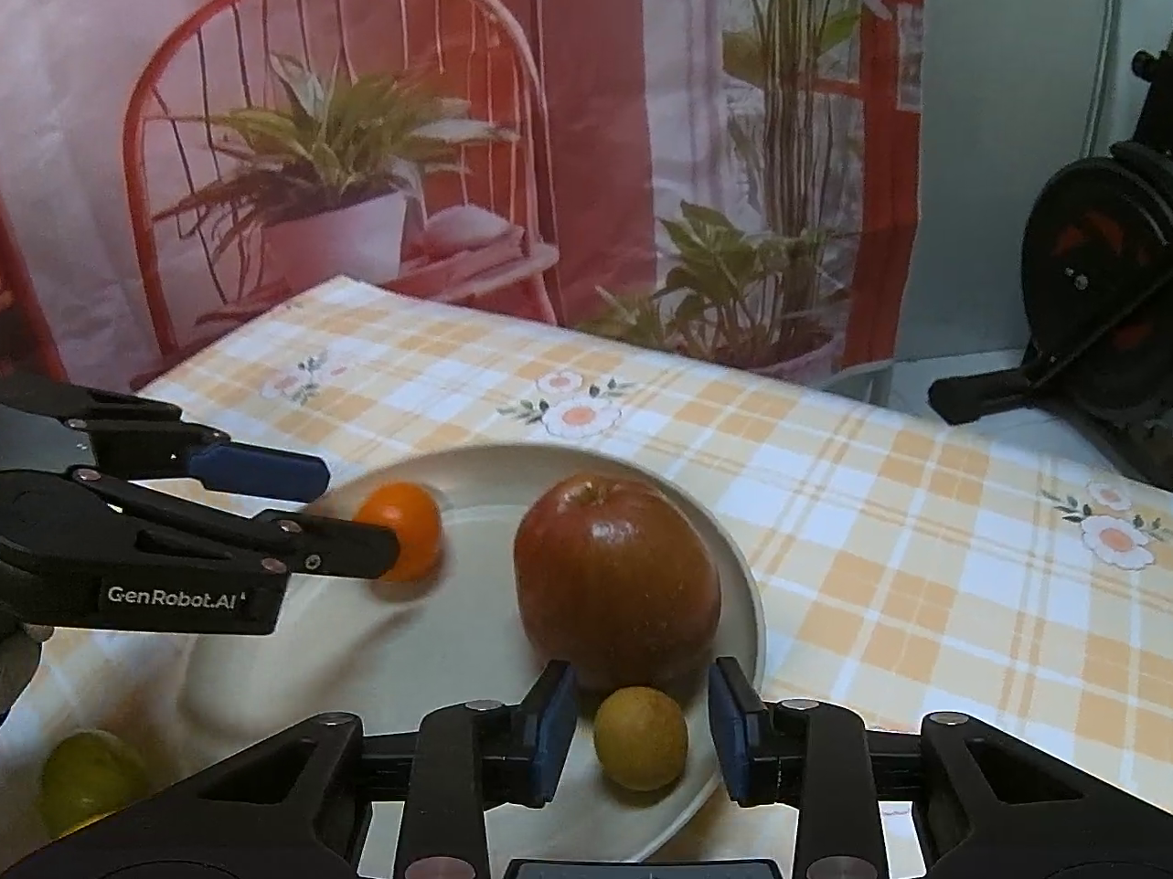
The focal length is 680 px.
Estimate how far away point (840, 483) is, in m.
0.292
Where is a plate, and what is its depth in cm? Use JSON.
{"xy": [381, 652], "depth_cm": 22.7}
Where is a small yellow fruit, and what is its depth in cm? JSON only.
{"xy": [640, 736], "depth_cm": 17.4}
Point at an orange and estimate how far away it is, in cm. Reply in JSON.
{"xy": [407, 508], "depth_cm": 24.3}
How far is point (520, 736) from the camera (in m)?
0.099
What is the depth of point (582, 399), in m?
0.357
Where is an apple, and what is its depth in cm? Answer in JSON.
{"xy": [615, 575], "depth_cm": 18.4}
